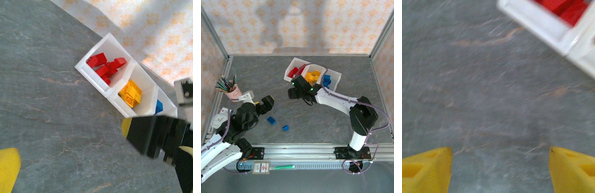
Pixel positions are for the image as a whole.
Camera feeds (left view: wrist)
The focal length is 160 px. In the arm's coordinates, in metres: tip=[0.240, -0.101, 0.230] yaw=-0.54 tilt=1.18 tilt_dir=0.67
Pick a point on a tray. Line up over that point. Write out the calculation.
Tray: pixel (92, 76)
Where the gripper would land: (4, 183)
Offset right in the picture ≈ 0.133 m
Offset up in the picture ≈ 0.255 m
Picture right, in the arm's axes = (cos(yaw), sin(yaw)) = (cos(-0.54), sin(-0.54)) = (0.858, -0.514)
Picture up, in the arm's axes = (-sin(yaw), cos(yaw)) = (0.514, 0.858)
Move = offset right × picture right + offset up × picture up = 0.133 × (0.858, -0.514) + 0.255 × (0.514, 0.858) = (0.245, 0.150) m
Goal = tip + move = (0.240, -0.101) + (0.245, 0.150) = (0.485, 0.049) m
Distance to move = √(0.245² + 0.150²) = 0.287 m
Lined up to begin with (within 0.02 m)? 0.287 ≥ 0.02, so no
